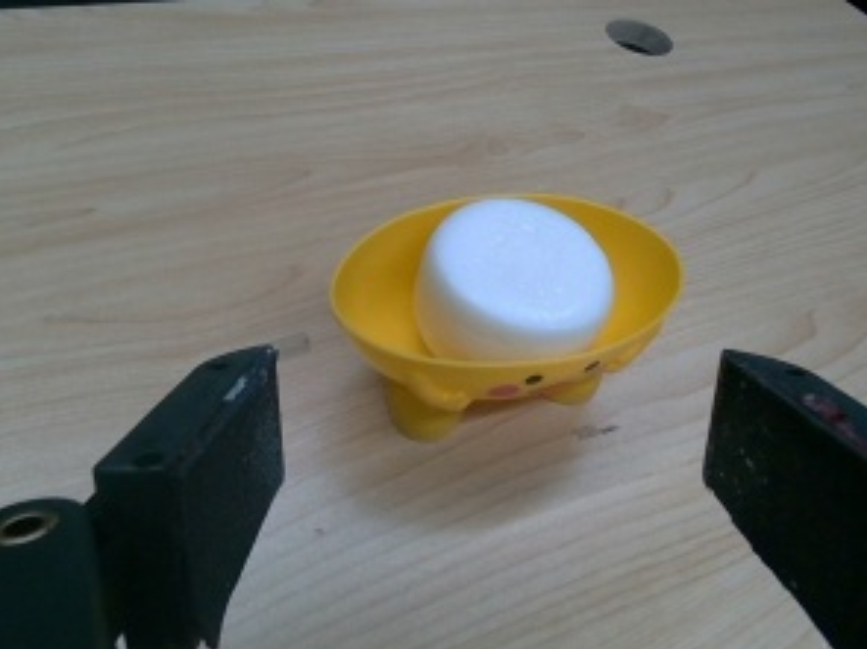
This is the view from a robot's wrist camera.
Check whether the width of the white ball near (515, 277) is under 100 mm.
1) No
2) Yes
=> 2)
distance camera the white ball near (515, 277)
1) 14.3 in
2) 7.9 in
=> 2)
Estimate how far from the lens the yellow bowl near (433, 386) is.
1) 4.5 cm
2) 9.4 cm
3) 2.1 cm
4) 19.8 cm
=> 4)
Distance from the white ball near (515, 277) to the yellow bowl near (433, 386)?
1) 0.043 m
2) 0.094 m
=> 1)
